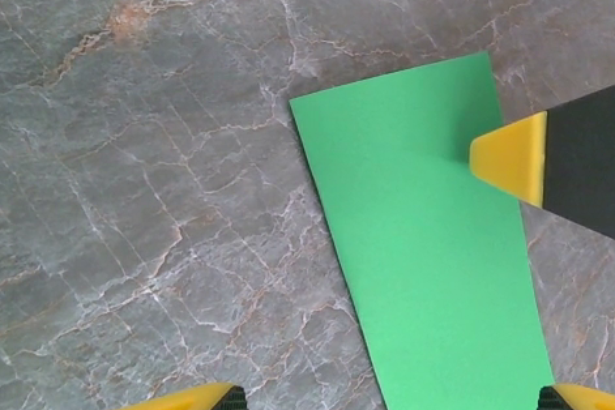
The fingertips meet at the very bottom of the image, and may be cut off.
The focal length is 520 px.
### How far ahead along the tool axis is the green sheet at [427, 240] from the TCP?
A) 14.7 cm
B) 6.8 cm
A

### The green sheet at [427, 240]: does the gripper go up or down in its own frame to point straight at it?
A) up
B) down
B

